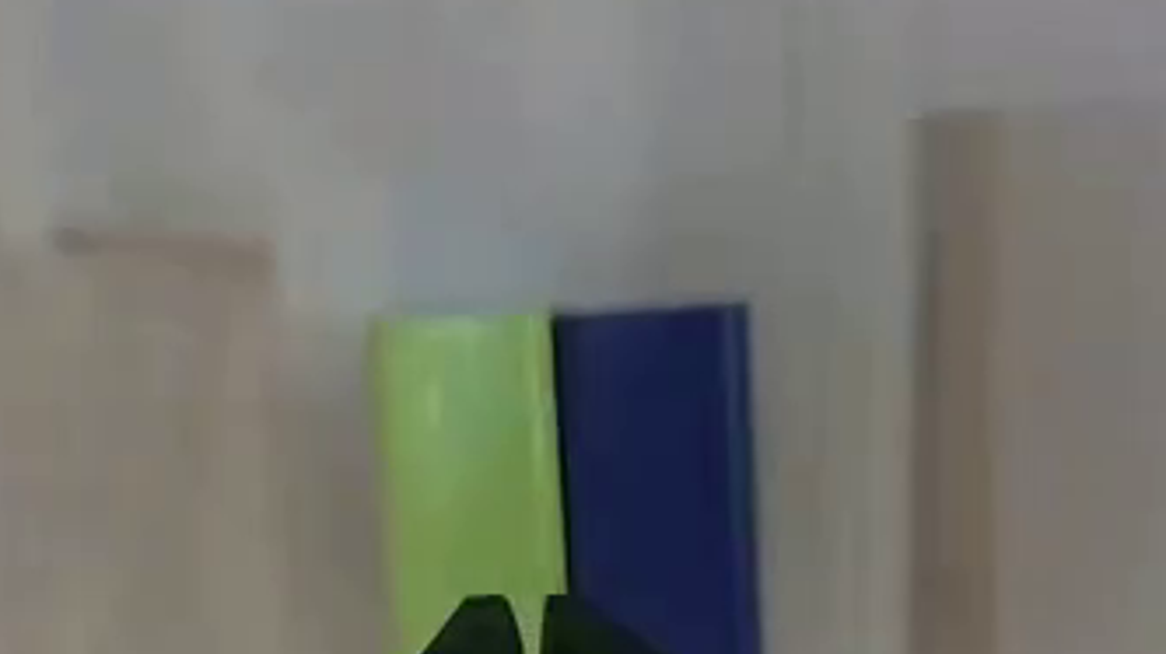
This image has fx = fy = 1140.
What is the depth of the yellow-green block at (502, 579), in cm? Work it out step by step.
Actual size ≈ 2.3 cm
Endpoints: (393, 587), (564, 576)
Size in pixels = √((564 - 393)² + (587 - 576)²) = 171 px
Depth = focal length × actual size / size in pixels = 1140 × 2.3 / 171 = 15.3 cm
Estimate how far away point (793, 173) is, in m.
0.15
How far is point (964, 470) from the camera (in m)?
0.15
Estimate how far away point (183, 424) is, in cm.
16.6
